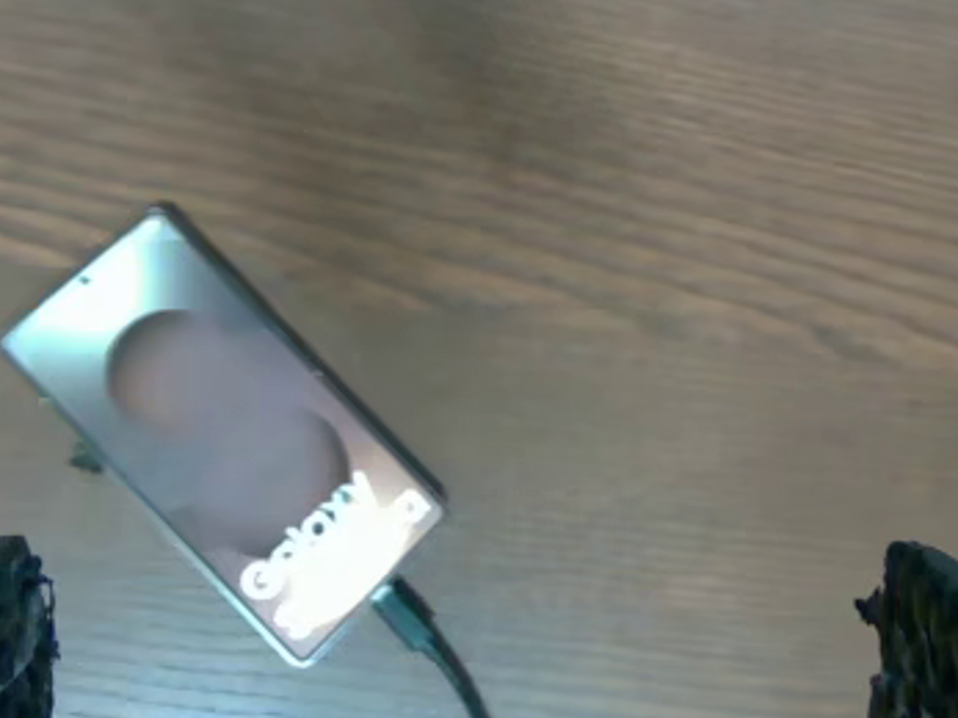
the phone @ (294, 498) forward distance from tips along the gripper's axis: 0.19 m
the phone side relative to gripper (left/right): left
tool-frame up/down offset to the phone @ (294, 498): 0.15 m down
